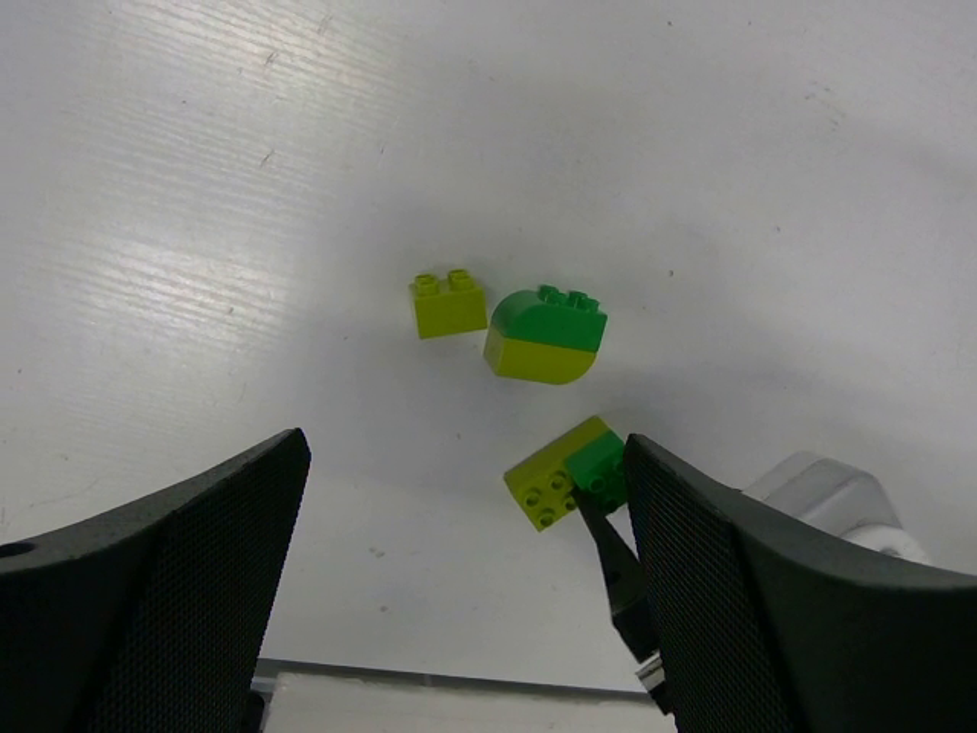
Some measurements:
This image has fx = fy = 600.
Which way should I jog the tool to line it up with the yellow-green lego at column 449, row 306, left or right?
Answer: left
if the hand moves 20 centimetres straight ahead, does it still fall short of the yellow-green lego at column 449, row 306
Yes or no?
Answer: No
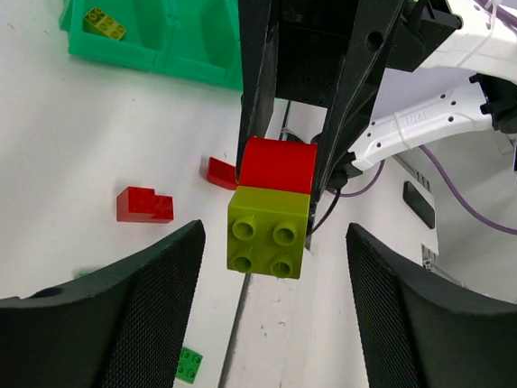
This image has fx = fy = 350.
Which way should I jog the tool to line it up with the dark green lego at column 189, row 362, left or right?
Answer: left
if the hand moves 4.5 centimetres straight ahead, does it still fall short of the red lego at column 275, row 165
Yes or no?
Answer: No
